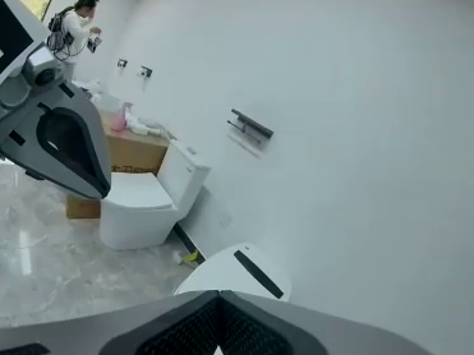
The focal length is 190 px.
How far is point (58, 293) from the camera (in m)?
0.776
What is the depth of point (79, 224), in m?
1.204
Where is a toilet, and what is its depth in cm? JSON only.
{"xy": [142, 207], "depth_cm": 106.6}
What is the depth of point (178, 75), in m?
1.714
